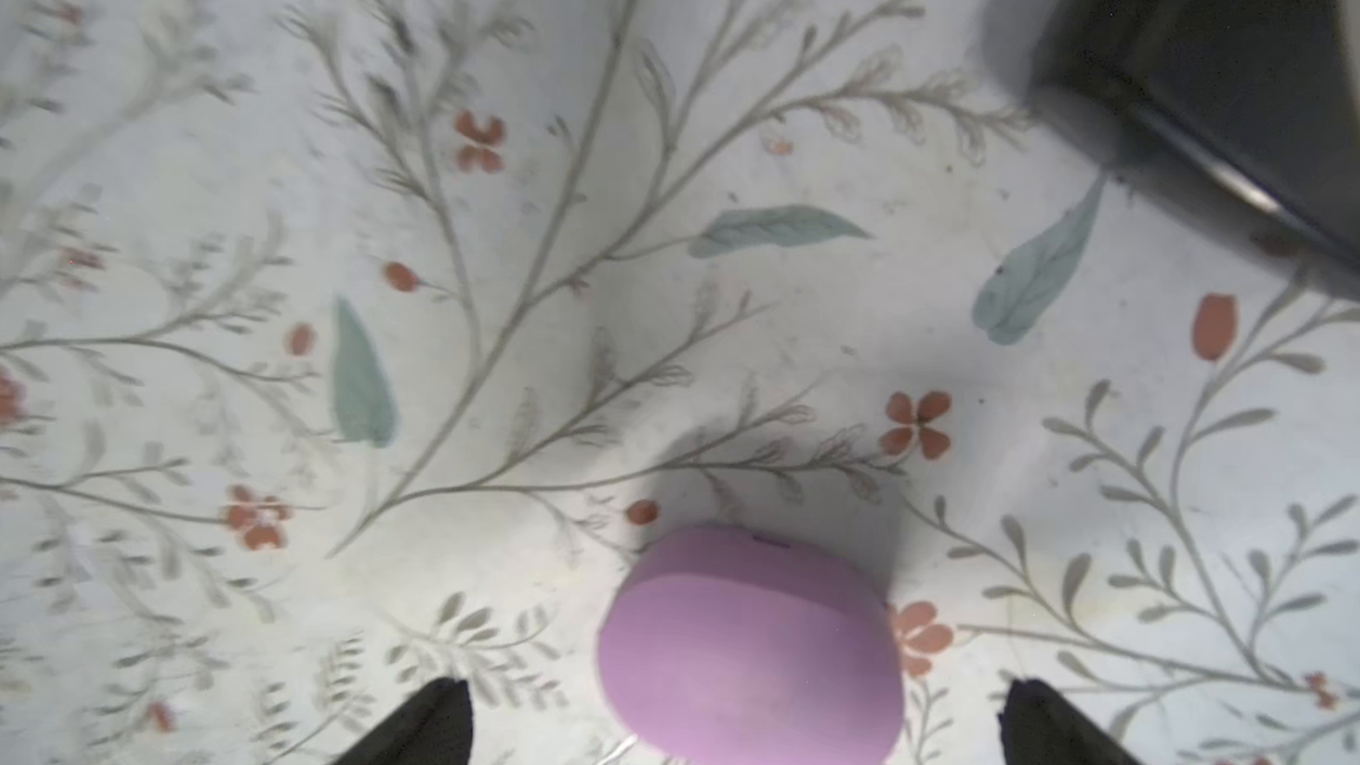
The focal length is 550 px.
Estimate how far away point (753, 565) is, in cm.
10.4
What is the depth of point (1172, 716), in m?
0.119
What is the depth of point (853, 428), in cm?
11.5
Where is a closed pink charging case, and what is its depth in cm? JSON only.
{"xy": [752, 655], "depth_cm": 10.2}
